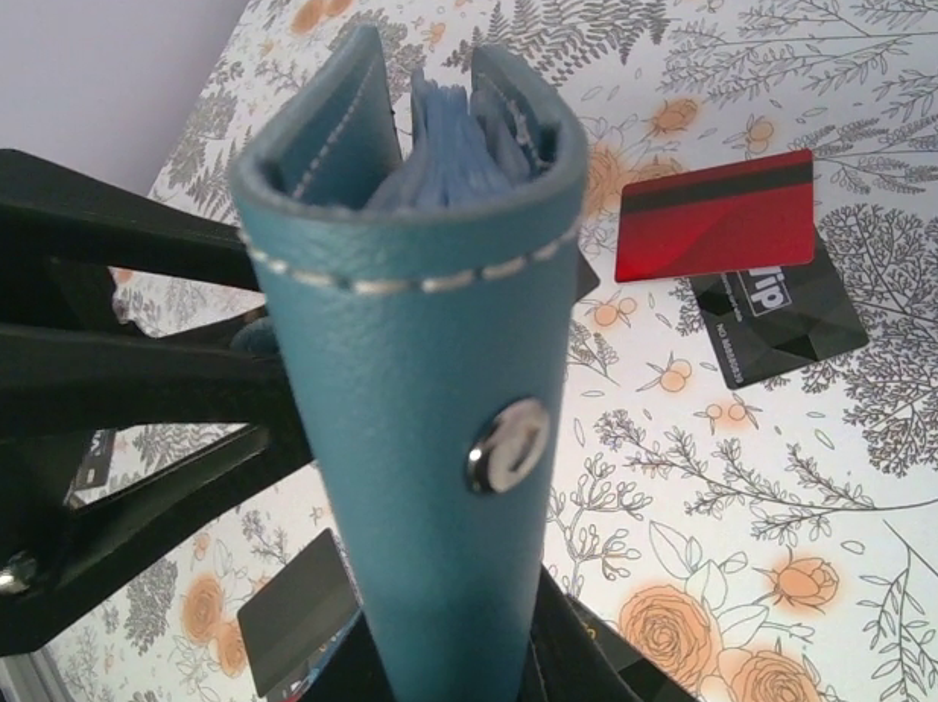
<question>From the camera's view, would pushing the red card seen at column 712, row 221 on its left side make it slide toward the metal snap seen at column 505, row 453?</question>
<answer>no</answer>
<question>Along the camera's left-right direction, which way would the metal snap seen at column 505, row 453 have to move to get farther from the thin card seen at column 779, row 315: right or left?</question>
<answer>left</answer>
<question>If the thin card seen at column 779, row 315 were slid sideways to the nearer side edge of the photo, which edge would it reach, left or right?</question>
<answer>right</answer>
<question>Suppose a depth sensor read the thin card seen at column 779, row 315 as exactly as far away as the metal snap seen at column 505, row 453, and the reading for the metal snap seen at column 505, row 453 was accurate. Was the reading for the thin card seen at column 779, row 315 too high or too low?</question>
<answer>too low</answer>
